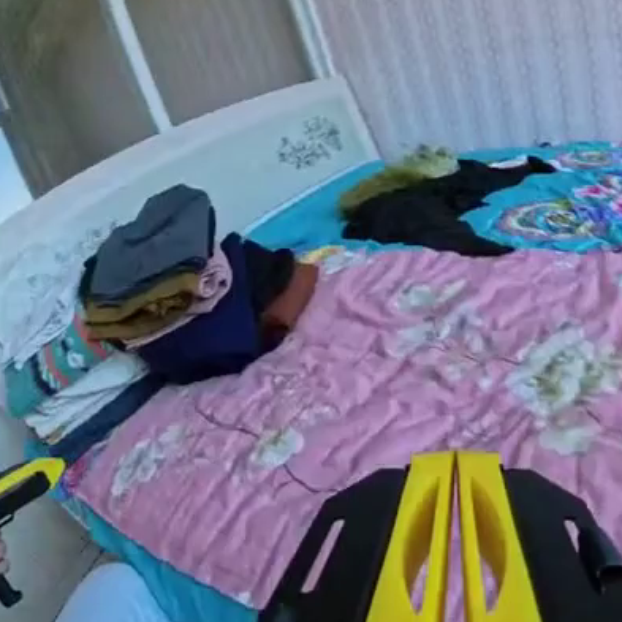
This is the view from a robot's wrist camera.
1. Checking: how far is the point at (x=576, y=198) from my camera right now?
around 37.6in
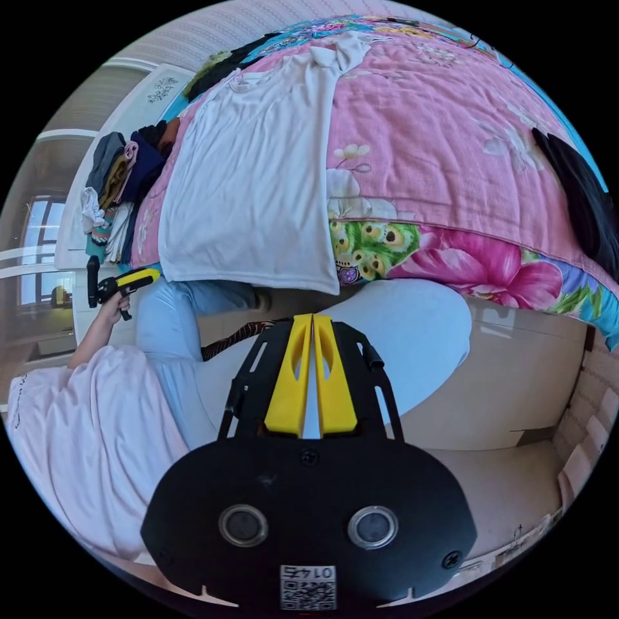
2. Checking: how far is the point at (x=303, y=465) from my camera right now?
around 1.7in
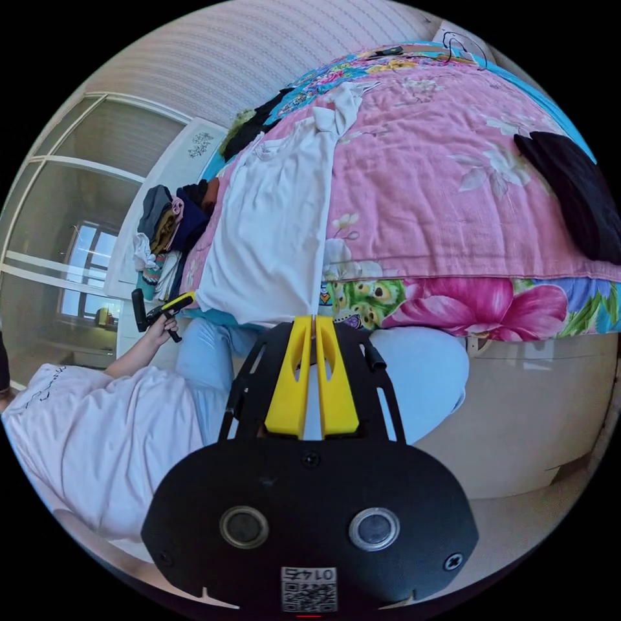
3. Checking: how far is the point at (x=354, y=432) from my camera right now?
around 2.3in
